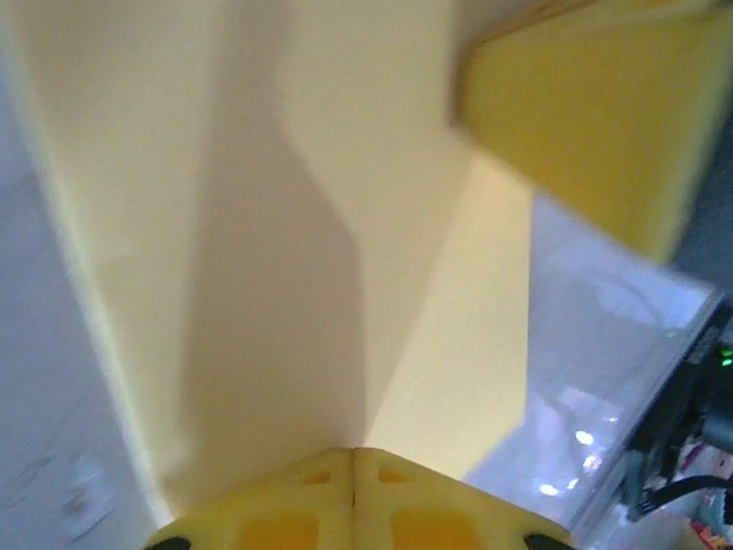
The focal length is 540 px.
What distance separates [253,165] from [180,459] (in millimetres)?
40

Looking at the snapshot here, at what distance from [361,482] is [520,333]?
0.07 meters

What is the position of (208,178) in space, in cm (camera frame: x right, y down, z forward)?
(-1.8, -1.1, 6.1)

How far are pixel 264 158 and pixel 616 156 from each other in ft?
0.15

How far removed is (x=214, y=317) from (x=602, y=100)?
0.190 ft

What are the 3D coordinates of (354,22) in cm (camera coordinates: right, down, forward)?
(-0.2, -3.3, 7.0)

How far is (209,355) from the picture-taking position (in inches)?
2.71

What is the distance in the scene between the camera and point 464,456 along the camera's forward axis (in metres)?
0.13

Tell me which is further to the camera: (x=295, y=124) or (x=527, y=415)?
(x=527, y=415)

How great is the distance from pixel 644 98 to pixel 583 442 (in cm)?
18.2

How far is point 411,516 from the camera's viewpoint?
0.233ft

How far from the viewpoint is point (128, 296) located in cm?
5.8

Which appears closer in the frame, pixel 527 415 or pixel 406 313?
pixel 406 313

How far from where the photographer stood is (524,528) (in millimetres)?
65

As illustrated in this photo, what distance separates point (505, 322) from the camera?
0.426ft

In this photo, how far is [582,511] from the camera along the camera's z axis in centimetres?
25.2

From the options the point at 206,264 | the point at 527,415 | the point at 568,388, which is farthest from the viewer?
the point at 568,388

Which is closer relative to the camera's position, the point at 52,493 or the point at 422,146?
the point at 52,493

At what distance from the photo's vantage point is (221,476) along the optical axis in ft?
0.25

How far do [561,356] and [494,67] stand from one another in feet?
0.36

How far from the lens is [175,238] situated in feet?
0.20

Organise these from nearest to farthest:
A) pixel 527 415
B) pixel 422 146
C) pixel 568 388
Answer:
pixel 422 146 < pixel 527 415 < pixel 568 388

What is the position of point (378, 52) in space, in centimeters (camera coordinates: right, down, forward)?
(0.2, -3.1, 7.5)
